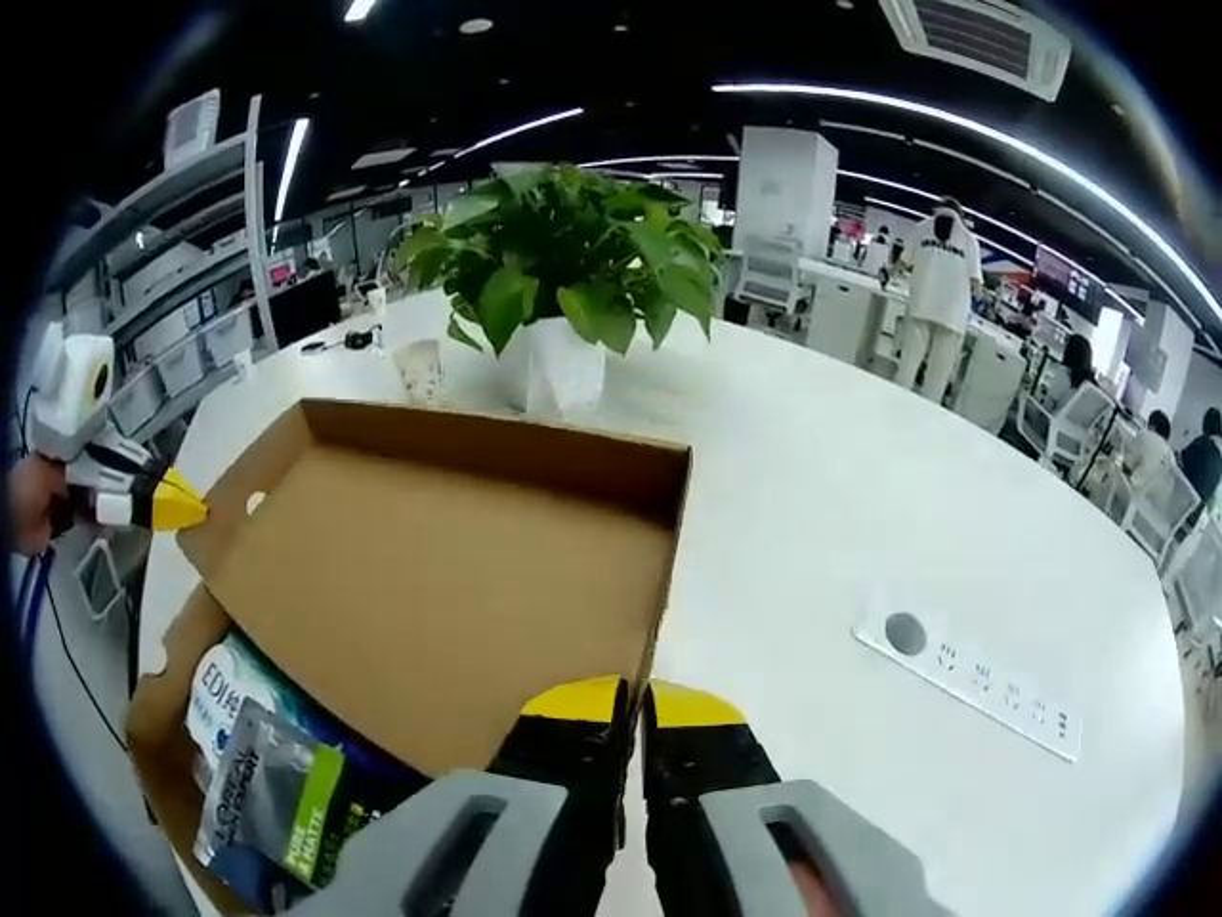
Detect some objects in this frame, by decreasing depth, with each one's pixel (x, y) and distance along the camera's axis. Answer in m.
1. white office chair: [770, 272], 2.554 m
2. white desk: [812, 270], 2.398 m
3. green potted plant: [556, 268], 0.348 m

